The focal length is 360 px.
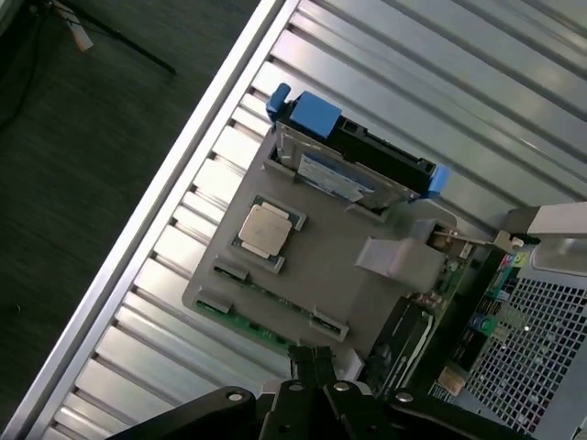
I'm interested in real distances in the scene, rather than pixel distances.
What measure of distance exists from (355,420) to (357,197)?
0.783ft

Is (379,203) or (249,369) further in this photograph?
(249,369)

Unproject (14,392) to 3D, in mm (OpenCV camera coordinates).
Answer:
(-917, 556, 1177)

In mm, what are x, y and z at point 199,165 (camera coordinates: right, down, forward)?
(-97, -61, 375)

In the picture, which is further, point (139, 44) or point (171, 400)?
point (139, 44)

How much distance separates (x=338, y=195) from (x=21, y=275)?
1.287 m

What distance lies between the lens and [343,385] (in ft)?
0.358

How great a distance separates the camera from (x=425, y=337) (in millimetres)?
294

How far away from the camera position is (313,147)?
232 millimetres

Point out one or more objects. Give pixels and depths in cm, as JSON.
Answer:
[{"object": "grey holder", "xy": [339, 266], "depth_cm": 36.8}, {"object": "ram", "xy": [257, 328], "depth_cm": 35.2}]

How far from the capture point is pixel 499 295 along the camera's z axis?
335 millimetres

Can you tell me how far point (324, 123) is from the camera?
21.7 cm

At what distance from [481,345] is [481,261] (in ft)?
0.287

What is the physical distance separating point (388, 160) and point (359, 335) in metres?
0.208

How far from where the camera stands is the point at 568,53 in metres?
0.387

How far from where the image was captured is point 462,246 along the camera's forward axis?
0.972ft

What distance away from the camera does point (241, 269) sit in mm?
360

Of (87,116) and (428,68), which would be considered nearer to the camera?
(428,68)
